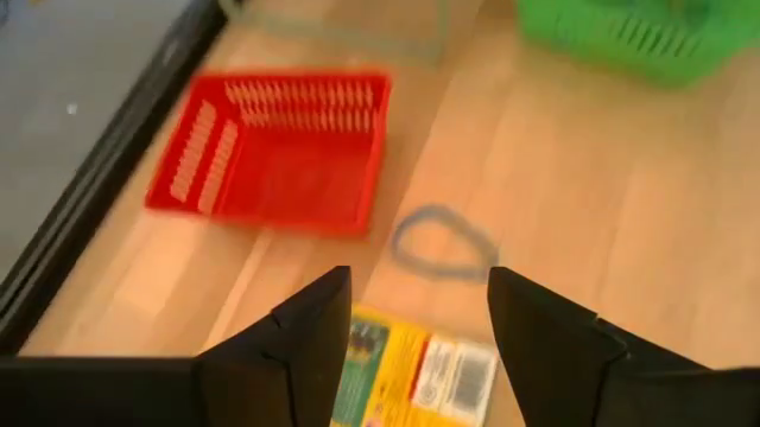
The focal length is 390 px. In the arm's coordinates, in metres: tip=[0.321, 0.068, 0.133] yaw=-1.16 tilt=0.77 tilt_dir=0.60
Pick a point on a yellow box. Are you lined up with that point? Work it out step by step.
Yellow box: pixel (415, 374)
Where the gripper would land, going straight down: (442, 335)
Error right in the image ≈ -0.017 m
Error up in the image ≈ -0.021 m
Image right, in the arm's axes = (cos(yaw), sin(yaw)) = (cos(-1.16), sin(-1.16)) = (0.399, -0.917)
Image up, in the arm's axes = (-sin(yaw), cos(yaw)) = (0.917, 0.399)
Move = error right × image right + error up × image up = -0.017 × (0.399, -0.917) + (-0.021) × (0.917, 0.399) = (-0.026, 0.007) m
Target = tip + move = (0.321, 0.068) + (-0.026, 0.007) = (0.295, 0.075) m
Distance to move = √((-0.026)² + 0.007²) = 0.027 m
Lined up (within 0.02 m)? 0.027 ≥ 0.02, so no
